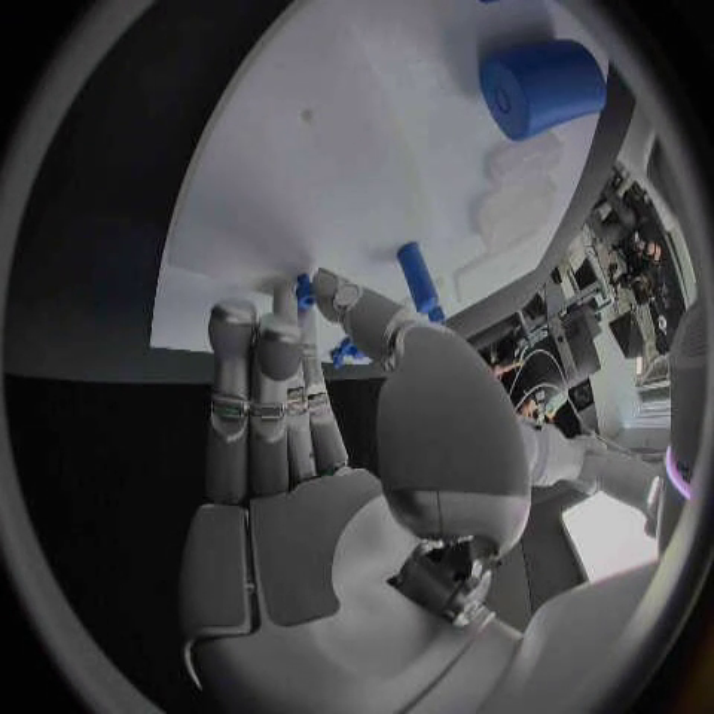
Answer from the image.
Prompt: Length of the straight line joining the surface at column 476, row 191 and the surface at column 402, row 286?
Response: 103 mm

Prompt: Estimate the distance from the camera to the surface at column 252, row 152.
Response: 57 mm

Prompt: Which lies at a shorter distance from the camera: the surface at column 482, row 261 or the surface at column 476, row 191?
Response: The surface at column 476, row 191

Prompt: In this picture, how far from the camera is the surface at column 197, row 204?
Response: 62 mm

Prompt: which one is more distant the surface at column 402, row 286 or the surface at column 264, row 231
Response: The surface at column 402, row 286

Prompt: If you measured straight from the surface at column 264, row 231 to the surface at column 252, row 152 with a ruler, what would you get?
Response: 37 mm

